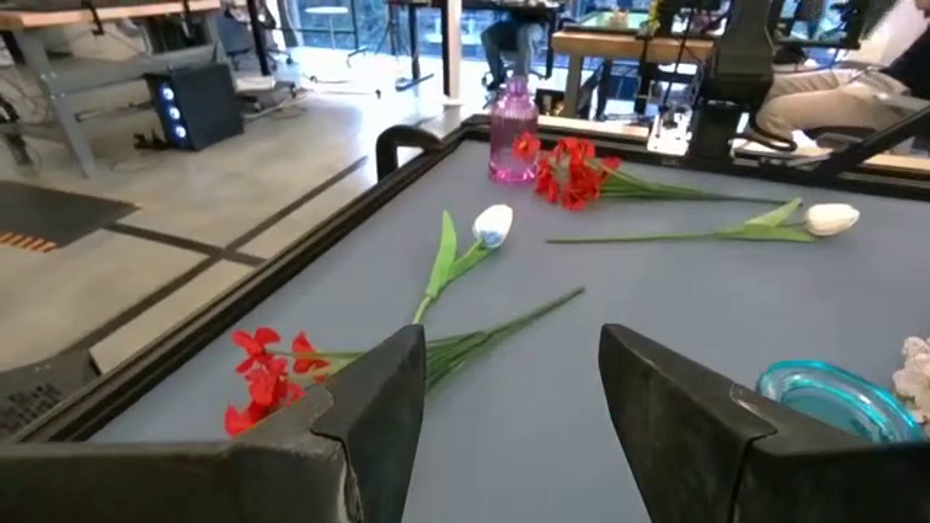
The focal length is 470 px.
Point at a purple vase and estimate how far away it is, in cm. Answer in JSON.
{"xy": [510, 131], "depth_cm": 59.0}
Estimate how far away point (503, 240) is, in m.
0.465
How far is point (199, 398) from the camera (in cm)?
31.4
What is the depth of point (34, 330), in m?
1.699
